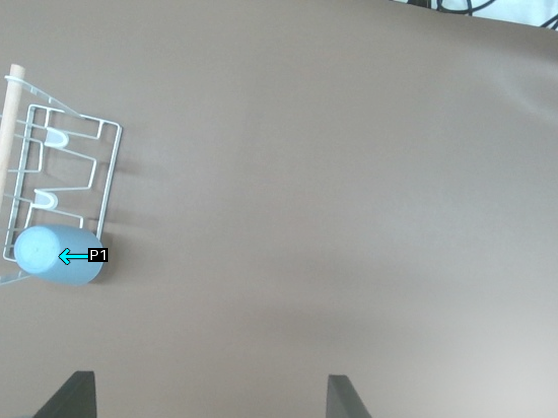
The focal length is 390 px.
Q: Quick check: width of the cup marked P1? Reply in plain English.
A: The real-world width of the cup marked P1 is close to 0.070 meters.
